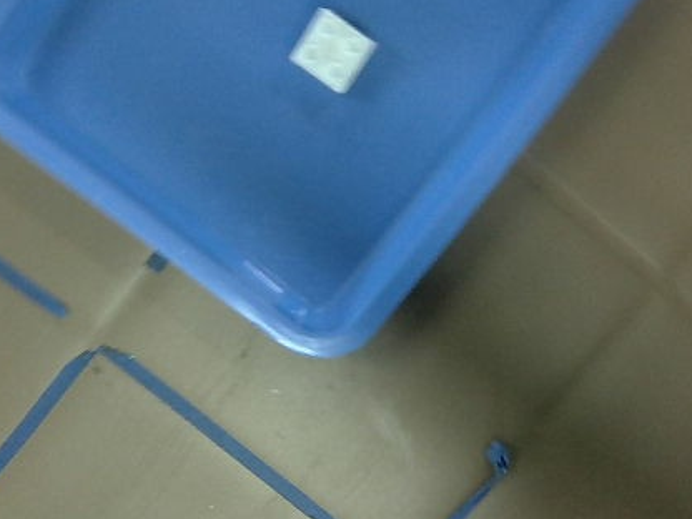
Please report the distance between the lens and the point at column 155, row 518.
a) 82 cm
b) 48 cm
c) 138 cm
b
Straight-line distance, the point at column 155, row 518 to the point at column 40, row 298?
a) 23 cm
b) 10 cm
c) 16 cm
c
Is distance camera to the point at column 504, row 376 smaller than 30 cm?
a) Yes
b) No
b
